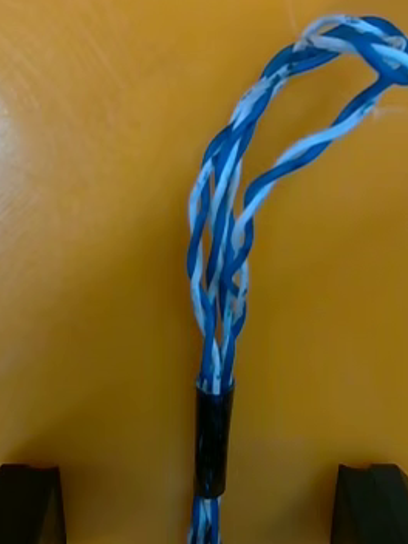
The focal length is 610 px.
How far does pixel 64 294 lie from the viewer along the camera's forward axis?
0.093 meters

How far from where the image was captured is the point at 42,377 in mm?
99

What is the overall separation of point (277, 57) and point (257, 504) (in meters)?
0.075

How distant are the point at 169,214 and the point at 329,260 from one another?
0.024 metres

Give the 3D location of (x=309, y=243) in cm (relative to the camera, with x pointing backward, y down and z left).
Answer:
(-8.9, -0.4, -1.5)

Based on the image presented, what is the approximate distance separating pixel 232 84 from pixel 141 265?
0.029 metres

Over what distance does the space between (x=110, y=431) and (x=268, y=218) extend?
0.044m

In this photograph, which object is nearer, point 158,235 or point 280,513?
point 158,235

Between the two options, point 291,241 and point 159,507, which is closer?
point 291,241

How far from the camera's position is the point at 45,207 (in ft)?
0.285

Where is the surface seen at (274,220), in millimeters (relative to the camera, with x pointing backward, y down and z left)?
(-87, -8, -10)

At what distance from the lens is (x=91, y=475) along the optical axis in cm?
10.7

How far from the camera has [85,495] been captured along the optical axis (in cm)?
10.9

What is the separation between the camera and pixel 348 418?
102 mm

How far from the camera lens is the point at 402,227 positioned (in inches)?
3.45

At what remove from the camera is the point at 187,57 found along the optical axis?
0.255 ft

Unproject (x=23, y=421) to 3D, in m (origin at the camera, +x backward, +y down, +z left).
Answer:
(-0.103, 0.024, 0.029)

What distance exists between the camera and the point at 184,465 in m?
0.106
